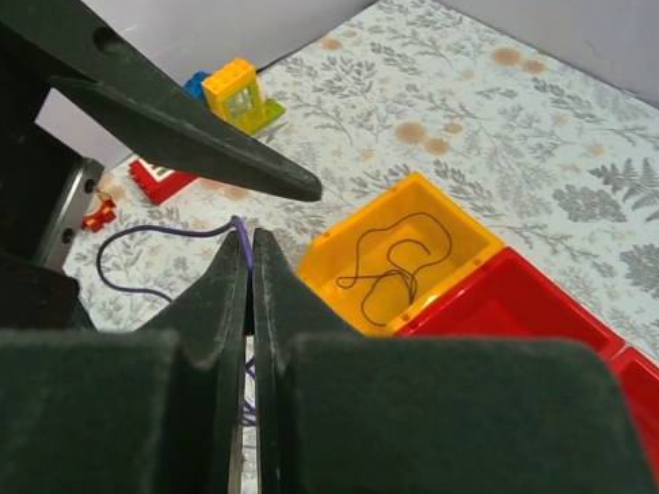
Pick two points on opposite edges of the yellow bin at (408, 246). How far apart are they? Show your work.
Physical size: about 11.5 cm
Opposite edges: (361, 209), (433, 300)
Apparent size = sqrt((433 - 361)^2 + (300 - 209)^2) = 116 px
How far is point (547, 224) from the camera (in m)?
0.590
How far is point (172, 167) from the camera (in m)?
0.193
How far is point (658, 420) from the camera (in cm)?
42.7
